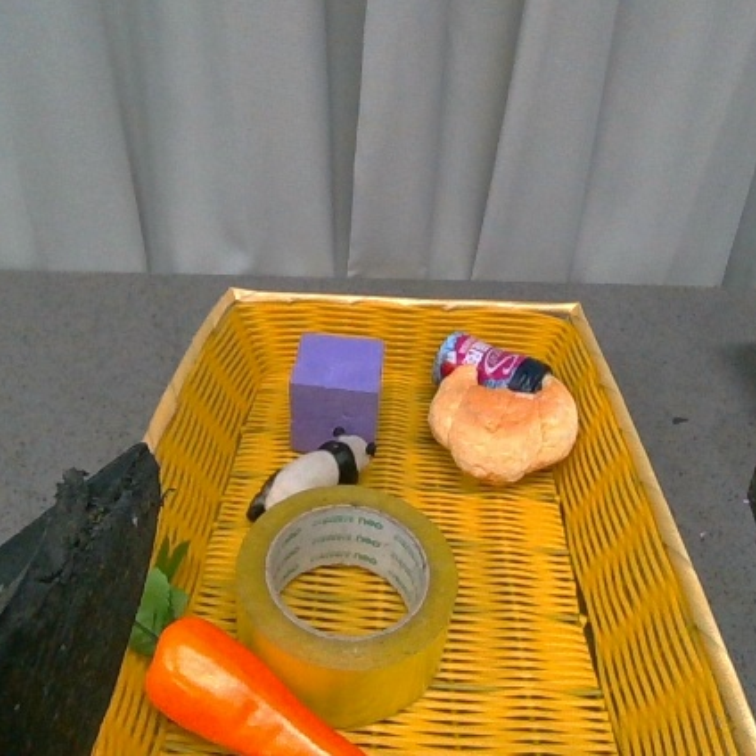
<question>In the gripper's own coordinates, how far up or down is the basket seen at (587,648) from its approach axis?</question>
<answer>down by 10.5 inches</answer>
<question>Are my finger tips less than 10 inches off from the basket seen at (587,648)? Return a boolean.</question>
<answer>false</answer>
